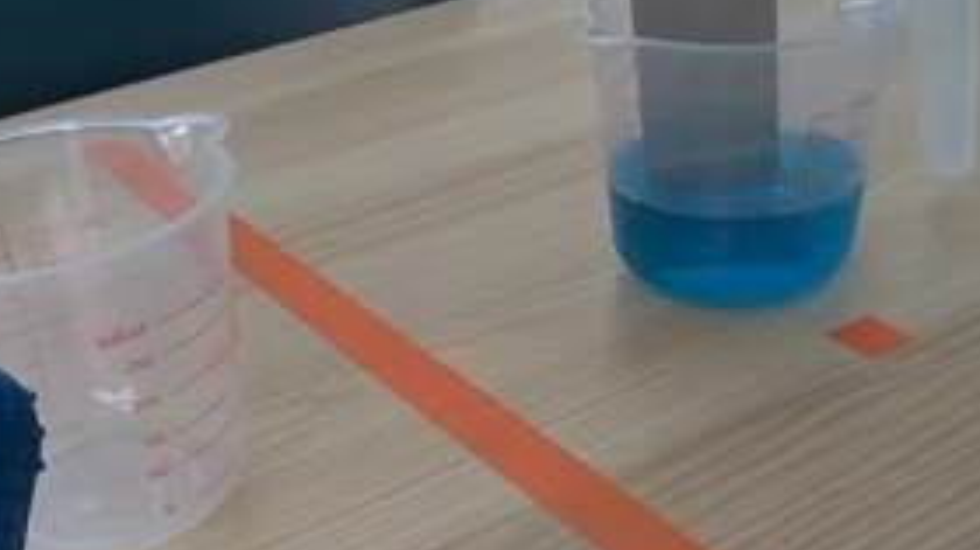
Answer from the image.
Guess the length of the blue solution seen at (747, 229). Use mm. Leave out the unit.
Answer:
75
